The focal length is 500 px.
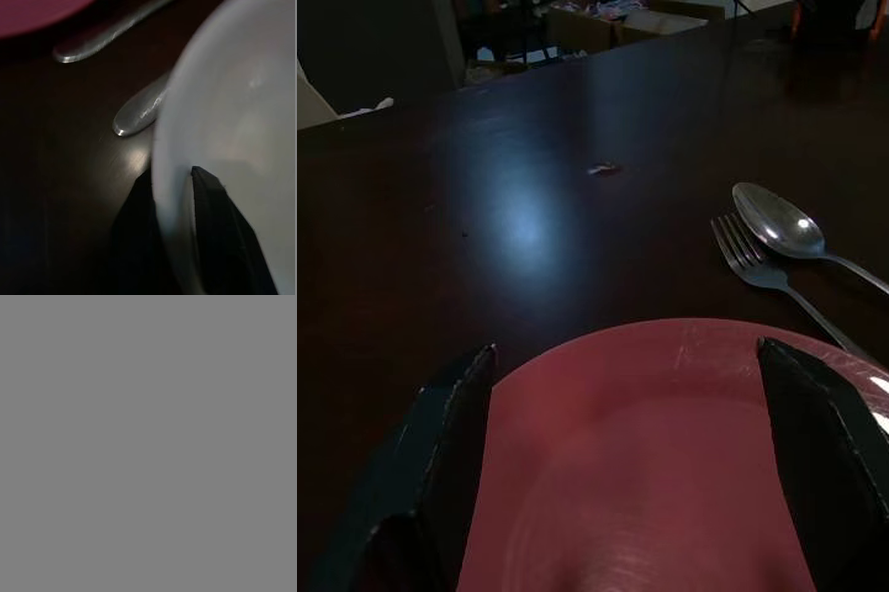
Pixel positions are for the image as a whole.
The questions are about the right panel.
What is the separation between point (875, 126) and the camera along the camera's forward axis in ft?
1.37

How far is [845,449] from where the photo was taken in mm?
75

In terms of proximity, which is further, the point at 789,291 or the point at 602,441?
the point at 789,291

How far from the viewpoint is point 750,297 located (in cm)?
27.1

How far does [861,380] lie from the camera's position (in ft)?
0.65

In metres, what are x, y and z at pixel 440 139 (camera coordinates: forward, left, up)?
(0.465, 0.140, 0.145)

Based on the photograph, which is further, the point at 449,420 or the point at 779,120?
the point at 779,120

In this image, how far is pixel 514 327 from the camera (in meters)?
0.27

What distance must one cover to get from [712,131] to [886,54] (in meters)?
0.28

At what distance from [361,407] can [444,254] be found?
0.12 metres

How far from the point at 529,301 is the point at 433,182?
0.581 ft

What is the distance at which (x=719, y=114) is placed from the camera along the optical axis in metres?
0.46

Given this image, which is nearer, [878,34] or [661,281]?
[661,281]

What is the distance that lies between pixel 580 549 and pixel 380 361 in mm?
147

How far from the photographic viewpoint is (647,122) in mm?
460

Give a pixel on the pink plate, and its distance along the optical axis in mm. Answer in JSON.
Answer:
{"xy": [679, 458], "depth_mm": 191}

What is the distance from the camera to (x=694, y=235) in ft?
1.05

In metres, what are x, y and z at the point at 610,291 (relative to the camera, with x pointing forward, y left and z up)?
(0.284, -0.010, 0.003)
